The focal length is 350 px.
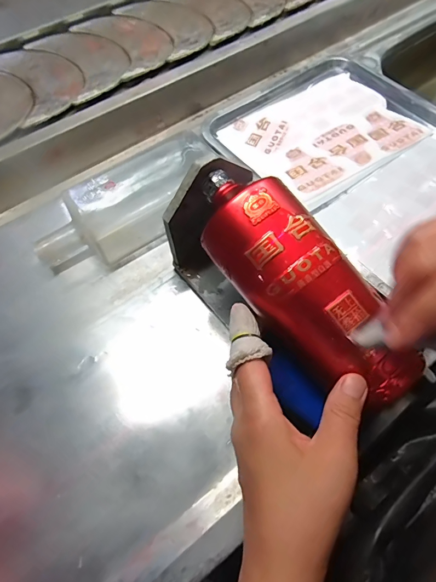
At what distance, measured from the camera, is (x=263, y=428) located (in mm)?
213

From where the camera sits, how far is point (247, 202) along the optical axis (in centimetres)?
25.3

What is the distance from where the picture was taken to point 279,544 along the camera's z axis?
18.9 centimetres

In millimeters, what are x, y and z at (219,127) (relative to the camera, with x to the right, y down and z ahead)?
(3, -225, 486)

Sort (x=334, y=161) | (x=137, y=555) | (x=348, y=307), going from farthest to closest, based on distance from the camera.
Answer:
(x=334, y=161) > (x=137, y=555) > (x=348, y=307)

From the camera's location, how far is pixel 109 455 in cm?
30.8

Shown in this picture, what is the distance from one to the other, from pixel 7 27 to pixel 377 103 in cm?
63.0

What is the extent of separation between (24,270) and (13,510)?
238mm

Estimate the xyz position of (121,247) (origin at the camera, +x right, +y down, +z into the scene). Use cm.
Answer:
(-10.5, -4.8, 38.5)

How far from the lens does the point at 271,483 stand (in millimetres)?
201

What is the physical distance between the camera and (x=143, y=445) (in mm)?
310

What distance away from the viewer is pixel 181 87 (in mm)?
509

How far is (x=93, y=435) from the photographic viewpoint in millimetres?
316

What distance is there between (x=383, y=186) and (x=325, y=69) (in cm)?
24.4

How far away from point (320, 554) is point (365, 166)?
0.425 metres

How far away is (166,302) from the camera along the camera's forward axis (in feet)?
1.235

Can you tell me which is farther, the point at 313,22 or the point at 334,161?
the point at 313,22

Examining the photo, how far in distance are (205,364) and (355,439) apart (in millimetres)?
166

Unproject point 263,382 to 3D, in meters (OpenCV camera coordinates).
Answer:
(0.030, 0.061, 0.233)

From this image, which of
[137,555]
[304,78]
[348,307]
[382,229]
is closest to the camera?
[348,307]

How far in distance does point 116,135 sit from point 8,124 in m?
0.137

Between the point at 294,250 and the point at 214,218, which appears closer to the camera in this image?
the point at 294,250

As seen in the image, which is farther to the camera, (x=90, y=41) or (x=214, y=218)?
(x=90, y=41)
